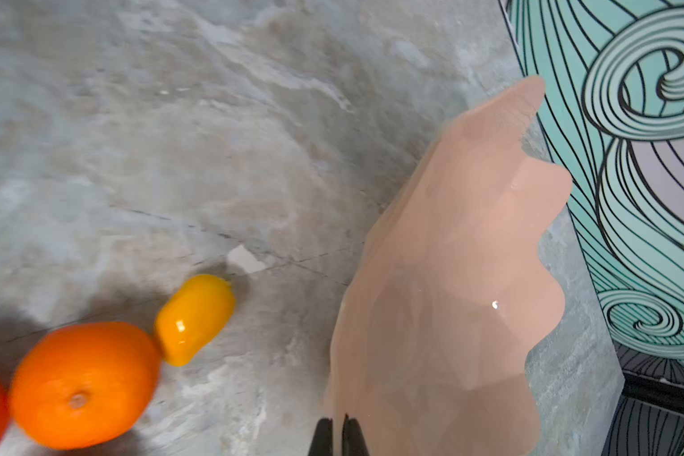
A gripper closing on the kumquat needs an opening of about 0.024 m.
